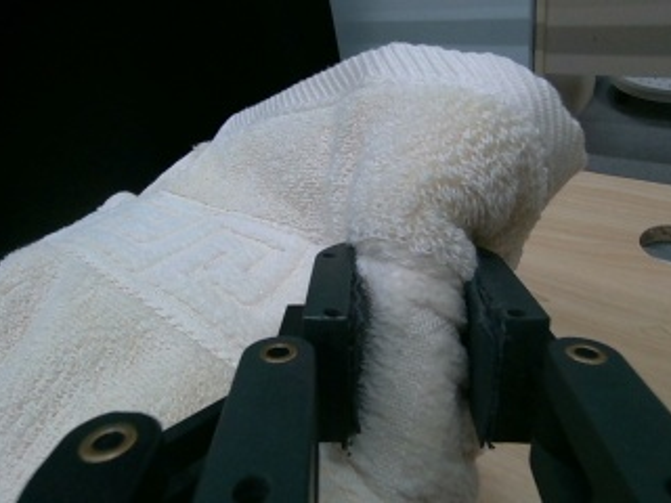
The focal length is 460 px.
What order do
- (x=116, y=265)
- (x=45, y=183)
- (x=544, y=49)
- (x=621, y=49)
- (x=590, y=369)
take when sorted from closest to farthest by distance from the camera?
1. (x=590, y=369)
2. (x=116, y=265)
3. (x=45, y=183)
4. (x=621, y=49)
5. (x=544, y=49)

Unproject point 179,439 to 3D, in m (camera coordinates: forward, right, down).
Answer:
(0.064, -0.021, 0.026)

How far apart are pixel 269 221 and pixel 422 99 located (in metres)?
0.054

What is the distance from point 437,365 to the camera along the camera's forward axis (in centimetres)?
8.0

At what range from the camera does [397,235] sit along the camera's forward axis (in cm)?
8.8

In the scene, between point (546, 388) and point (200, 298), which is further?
point (200, 298)

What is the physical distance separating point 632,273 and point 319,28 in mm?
1261

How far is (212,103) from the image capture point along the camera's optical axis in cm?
116.1

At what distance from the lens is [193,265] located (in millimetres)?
114

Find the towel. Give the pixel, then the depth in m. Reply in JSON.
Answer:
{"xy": [235, 283], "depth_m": 0.103}

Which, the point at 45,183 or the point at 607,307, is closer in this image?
the point at 607,307

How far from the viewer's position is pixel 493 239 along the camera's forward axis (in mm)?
98

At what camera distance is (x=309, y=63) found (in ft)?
4.503

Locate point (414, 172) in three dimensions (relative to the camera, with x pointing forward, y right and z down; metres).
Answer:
(0.089, 0.016, -0.016)

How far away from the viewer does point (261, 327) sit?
93mm

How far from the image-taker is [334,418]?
78 mm

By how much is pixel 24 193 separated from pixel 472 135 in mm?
1021
